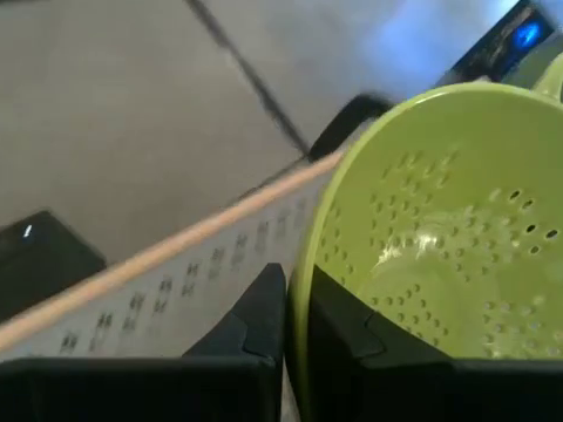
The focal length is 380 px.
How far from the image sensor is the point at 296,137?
1.563 metres

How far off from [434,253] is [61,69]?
4.942 feet

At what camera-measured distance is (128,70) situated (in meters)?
1.399

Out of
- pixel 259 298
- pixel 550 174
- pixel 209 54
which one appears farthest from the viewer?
pixel 209 54

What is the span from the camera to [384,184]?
0.138m

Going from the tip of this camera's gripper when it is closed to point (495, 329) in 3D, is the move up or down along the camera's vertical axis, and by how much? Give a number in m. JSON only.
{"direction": "down", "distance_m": 0.028}

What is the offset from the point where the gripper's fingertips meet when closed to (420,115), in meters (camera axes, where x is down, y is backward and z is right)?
(-0.051, -0.016, 0.041)

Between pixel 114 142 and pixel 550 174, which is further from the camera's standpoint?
pixel 114 142

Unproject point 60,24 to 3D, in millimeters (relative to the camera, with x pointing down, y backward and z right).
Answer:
(-705, -1376, -833)

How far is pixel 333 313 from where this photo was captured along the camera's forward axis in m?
0.075

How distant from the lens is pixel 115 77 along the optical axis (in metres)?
1.364

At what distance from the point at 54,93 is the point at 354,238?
1429 mm

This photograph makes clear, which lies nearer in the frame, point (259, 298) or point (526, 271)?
point (259, 298)

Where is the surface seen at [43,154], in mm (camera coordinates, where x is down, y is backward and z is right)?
(-179, -1148, -748)

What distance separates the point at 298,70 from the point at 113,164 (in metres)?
0.949

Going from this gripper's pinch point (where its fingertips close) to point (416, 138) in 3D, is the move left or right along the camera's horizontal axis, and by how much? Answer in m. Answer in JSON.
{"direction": "right", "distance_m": 0.042}

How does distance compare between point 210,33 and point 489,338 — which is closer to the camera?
point 489,338

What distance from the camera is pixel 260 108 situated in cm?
155.8

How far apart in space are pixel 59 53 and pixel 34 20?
0.169 metres

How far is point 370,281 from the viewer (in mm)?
148

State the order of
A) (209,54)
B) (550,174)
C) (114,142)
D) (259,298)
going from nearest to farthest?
(259,298) < (550,174) < (114,142) < (209,54)

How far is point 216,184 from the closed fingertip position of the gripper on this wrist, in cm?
125.0

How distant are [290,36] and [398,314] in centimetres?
188.4

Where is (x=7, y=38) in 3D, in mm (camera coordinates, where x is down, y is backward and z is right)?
(-606, -1267, -959)

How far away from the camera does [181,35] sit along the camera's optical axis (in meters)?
1.572

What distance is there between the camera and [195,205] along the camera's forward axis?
126.9cm

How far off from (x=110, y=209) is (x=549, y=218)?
118.9cm
